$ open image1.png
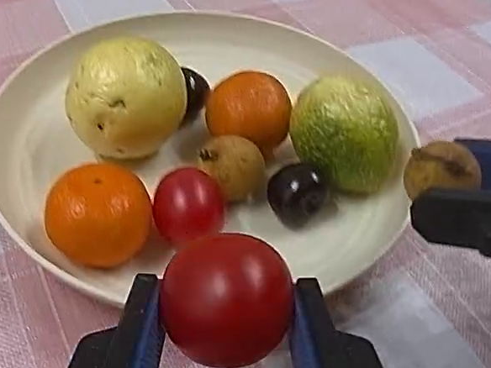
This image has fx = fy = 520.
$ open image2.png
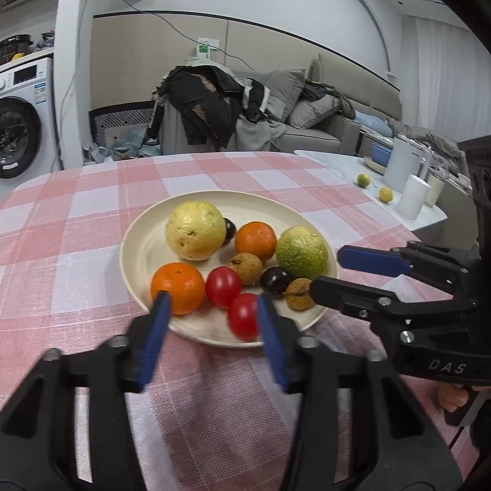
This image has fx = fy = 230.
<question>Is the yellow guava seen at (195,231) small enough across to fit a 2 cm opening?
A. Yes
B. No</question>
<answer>B</answer>
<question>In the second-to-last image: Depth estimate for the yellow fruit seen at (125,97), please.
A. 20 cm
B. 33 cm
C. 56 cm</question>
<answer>A</answer>
